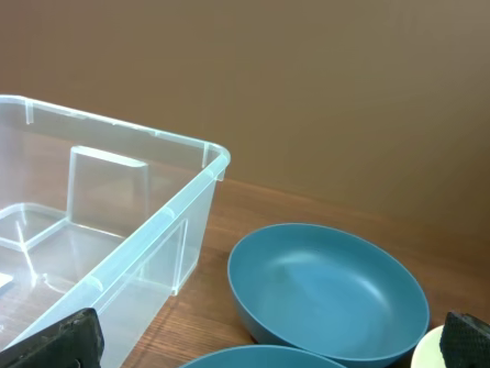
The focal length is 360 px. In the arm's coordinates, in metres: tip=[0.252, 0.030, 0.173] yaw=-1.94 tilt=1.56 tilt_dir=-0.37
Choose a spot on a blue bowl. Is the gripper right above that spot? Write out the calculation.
Blue bowl: pixel (332, 300)
Where the gripper would land: below the picture
Offset right in the picture ≈ 0.094 m
Offset up in the picture ≈ 0.239 m
Picture right, in the arm's axes = (cos(yaw), sin(yaw)) = (cos(-1.94), sin(-1.94)) = (-0.361, -0.933)
Picture up, in the arm's axes = (-sin(yaw), cos(yaw)) = (0.933, -0.361)
Move = offset right × picture right + offset up × picture up = 0.094 × (-0.361, -0.933) + 0.239 × (0.933, -0.361) = (0.189, -0.174) m
Target = tip + move = (0.252, 0.030) + (0.189, -0.174) = (0.441, -0.144) m
Length of the move = √(0.189² + (-0.174)²) = 0.257 m
Lined up (within 0.02 m)? 0.257 ≥ 0.02, so no
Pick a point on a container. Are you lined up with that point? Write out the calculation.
Container: pixel (73, 190)
Where the gripper would land: below the picture
Offset right in the picture ≈ -0.217 m
Offset up in the picture ≈ 0.298 m
Picture right, in the arm's axes = (cos(yaw), sin(yaw)) = (cos(-1.94), sin(-1.94)) = (-0.361, -0.933)
Picture up, in the arm's axes = (-sin(yaw), cos(yaw)) = (0.933, -0.361)
Move = offset right × picture right + offset up × picture up = -0.217 × (-0.361, -0.933) + 0.298 × (0.933, -0.361) = (0.356, 0.095) m
Target = tip + move = (0.252, 0.030) + (0.356, 0.095) = (0.608, 0.125) m
Length of the move = √(0.356² + 0.095²) = 0.368 m
Lined up (within 0.02 m)? 0.368 ≥ 0.02, so no
